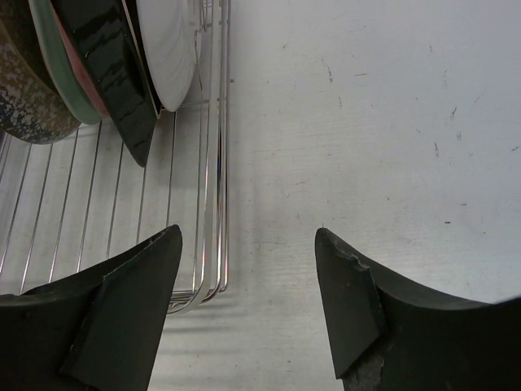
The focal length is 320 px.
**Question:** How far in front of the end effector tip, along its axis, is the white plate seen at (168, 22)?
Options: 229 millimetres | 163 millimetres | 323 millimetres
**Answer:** 163 millimetres

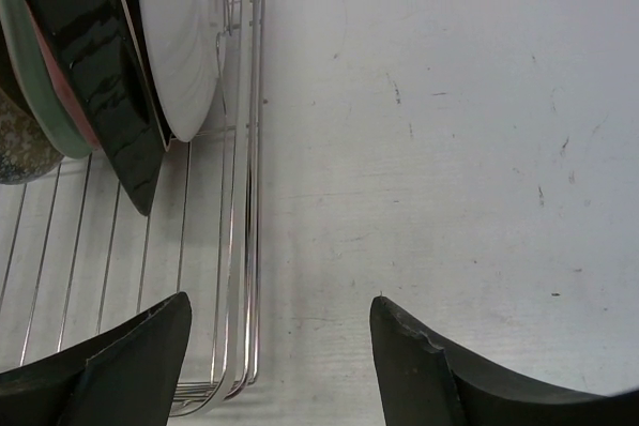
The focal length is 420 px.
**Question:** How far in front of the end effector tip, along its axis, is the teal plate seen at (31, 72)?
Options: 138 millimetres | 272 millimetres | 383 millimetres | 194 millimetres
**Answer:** 138 millimetres

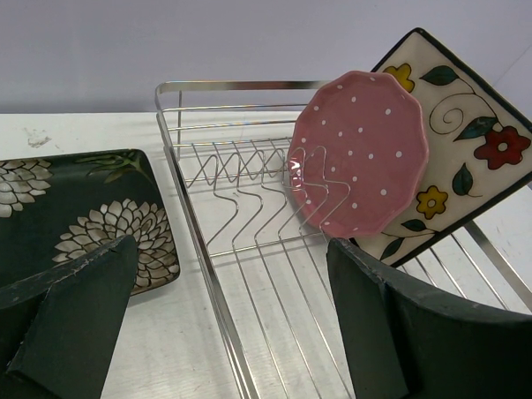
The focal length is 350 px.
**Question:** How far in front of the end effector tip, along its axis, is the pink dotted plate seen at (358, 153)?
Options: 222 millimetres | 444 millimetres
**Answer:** 222 millimetres

